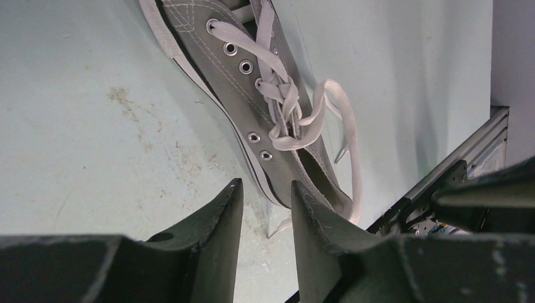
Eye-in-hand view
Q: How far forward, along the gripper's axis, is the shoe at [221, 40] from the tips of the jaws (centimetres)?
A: Approximately 8.2 centimetres.
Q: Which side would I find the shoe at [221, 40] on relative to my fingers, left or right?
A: Left.
